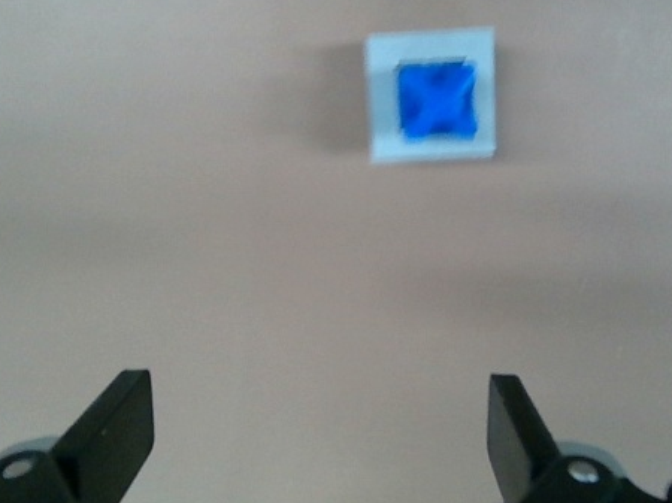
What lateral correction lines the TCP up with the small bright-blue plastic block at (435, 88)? right: 5.7 centimetres
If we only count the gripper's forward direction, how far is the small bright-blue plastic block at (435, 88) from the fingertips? 26.3 centimetres
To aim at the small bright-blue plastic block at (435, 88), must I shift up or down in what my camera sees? up
